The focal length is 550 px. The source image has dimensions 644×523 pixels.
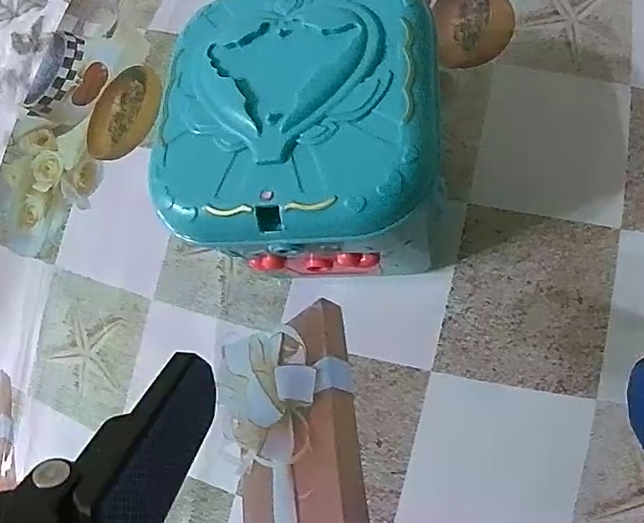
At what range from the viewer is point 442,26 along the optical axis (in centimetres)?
23.2

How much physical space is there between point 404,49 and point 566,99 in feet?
0.362

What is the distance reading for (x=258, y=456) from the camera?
205 millimetres

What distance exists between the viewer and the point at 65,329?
0.803 feet

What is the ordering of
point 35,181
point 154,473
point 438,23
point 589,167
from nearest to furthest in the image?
point 154,473
point 589,167
point 438,23
point 35,181

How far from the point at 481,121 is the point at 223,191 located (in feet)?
0.412

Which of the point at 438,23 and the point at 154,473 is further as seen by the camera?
the point at 438,23

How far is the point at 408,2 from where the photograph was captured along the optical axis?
139mm

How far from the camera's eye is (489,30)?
22.5cm

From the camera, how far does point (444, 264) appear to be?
20.6 cm

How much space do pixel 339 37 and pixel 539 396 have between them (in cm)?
13.9

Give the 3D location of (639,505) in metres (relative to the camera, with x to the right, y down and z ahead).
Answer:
(0.109, 0.092, 0.160)

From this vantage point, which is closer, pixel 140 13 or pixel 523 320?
pixel 523 320

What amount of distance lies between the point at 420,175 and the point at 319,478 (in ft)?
0.410

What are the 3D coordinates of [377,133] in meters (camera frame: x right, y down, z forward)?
(0.013, -0.031, 0.131)

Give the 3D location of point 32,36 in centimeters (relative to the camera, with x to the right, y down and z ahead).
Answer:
(-20.2, -14.3, 31.2)

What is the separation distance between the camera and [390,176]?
0.127 metres

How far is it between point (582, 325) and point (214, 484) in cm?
15.5

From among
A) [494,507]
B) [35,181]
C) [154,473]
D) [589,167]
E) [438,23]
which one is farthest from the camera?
[35,181]

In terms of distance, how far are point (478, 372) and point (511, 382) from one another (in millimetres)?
13

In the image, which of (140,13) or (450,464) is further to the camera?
(140,13)

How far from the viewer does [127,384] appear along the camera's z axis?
230 mm

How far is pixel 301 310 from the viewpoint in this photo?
217 millimetres
